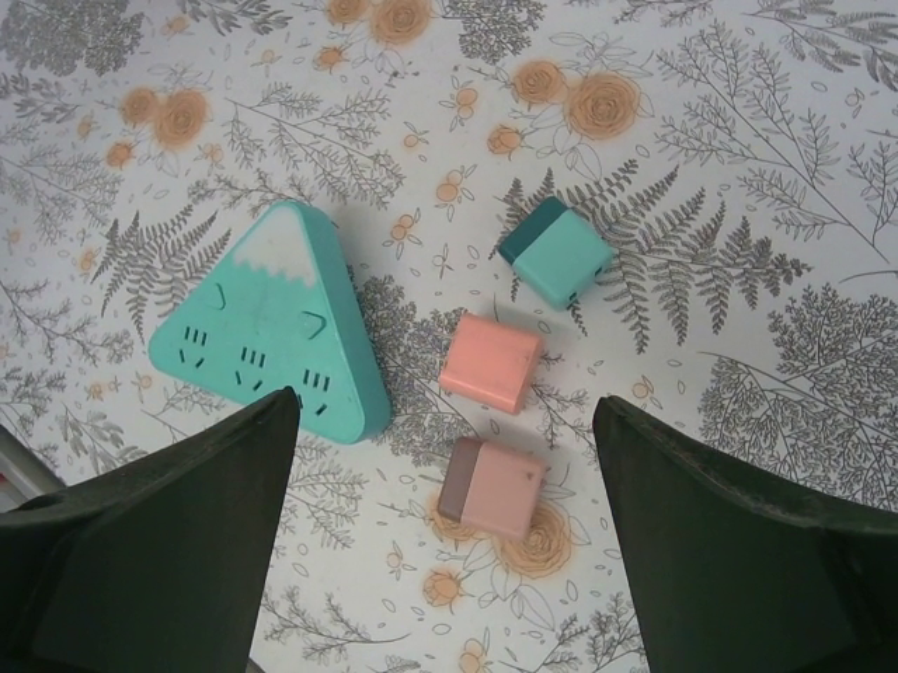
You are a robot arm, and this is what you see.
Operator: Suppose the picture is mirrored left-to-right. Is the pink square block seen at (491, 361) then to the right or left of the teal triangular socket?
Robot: left
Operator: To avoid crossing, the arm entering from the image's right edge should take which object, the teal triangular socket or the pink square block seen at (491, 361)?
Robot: the pink square block
